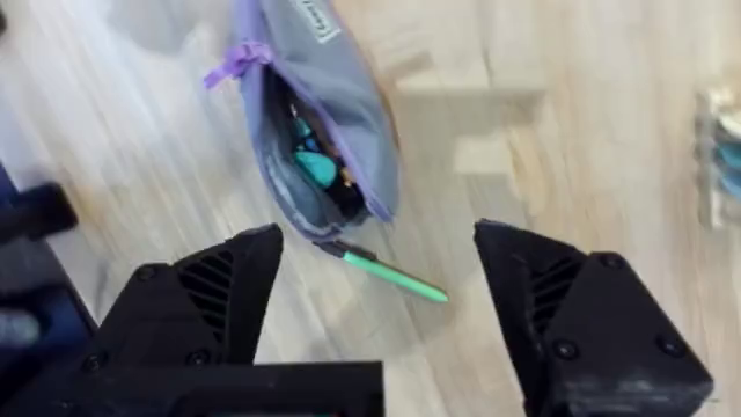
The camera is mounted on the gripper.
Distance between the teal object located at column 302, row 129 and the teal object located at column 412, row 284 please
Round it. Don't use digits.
Eighteen centimetres.
